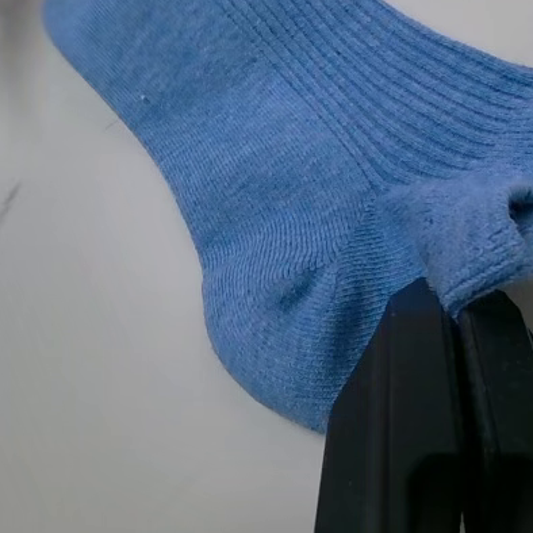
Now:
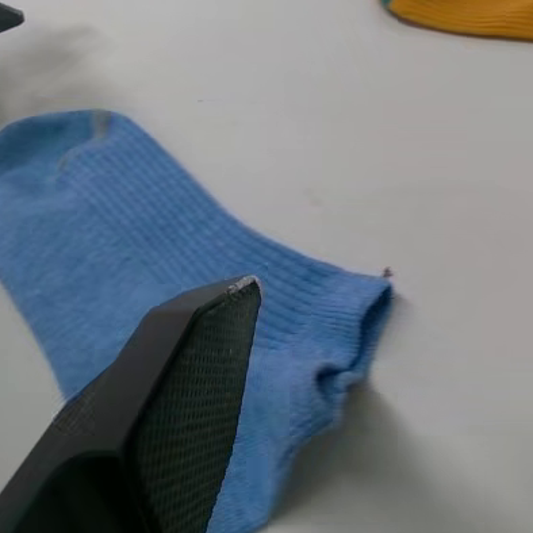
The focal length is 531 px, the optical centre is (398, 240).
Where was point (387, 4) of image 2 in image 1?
out of view
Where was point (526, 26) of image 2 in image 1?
out of view
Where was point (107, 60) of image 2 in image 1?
out of view
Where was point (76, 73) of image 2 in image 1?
out of view
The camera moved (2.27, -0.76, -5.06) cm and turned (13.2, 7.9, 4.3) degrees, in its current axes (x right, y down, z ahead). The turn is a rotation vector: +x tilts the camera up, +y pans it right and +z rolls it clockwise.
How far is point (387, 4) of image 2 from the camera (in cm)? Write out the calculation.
Match in image 1: out of view, so can't triangulate
Estimated depth ≈ 26.4 cm
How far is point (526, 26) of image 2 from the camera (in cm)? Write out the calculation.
Match in image 1: out of view, so can't triangulate
Estimated depth ≈ 23.5 cm
